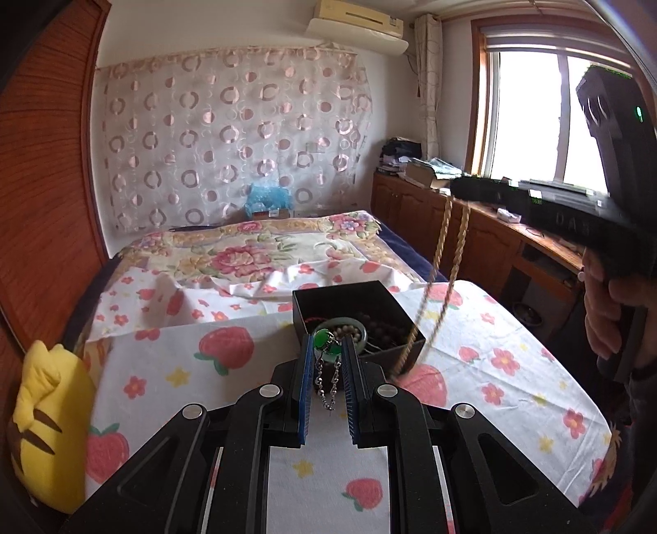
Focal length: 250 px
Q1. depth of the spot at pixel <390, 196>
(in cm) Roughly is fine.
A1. 204 cm

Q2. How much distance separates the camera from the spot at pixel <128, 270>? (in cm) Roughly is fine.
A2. 81 cm

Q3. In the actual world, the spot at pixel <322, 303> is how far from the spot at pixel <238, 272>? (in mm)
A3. 726 mm

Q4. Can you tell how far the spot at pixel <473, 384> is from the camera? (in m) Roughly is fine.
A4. 0.27 m

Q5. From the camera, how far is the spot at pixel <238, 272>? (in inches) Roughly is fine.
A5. 38 in

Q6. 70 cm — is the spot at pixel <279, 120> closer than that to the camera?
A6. no

